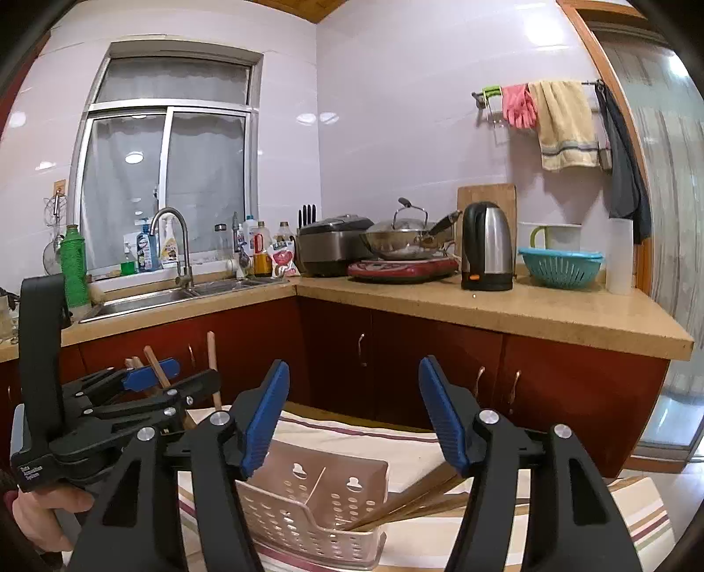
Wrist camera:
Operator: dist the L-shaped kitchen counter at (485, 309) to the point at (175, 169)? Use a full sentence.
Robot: In the real scene, the L-shaped kitchen counter at (485, 309) and the point at (175, 169) are separated by 1.615 meters, point to point.
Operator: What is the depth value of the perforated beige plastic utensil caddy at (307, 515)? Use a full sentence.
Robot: The camera sees the perforated beige plastic utensil caddy at (307, 515) at a depth of 0.156 meters.
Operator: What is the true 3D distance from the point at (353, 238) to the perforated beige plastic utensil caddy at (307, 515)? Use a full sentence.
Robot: The perforated beige plastic utensil caddy at (307, 515) lies at a distance from the point at (353, 238) of about 0.974 meters.
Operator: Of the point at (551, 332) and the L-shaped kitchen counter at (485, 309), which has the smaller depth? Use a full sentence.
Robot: The point at (551, 332) and the L-shaped kitchen counter at (485, 309) differ in depth, and the closer of them is the point at (551, 332).
